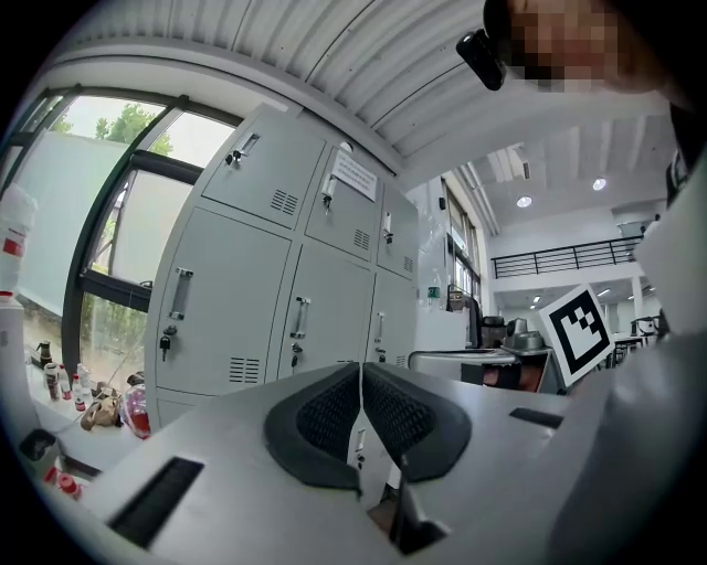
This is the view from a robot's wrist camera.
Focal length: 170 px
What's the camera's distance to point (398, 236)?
about 73.3 centimeters

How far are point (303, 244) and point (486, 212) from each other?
about 671.5 centimeters

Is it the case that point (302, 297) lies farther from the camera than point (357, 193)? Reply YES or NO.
NO

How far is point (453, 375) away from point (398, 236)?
about 68.3 centimeters

